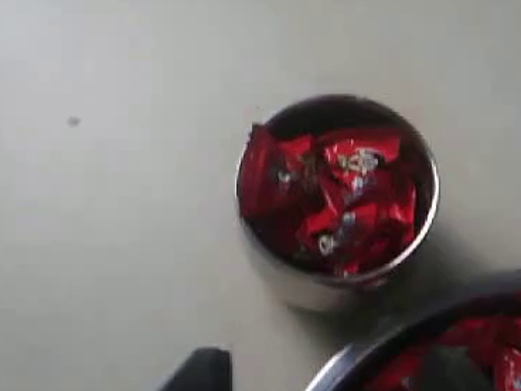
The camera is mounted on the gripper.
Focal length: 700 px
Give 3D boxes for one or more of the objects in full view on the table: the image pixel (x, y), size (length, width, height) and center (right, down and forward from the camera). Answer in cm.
- metal cup: [298, 286]; [6.7, 6.5, 7.8]; [2.9, 1.0, 25.9] cm

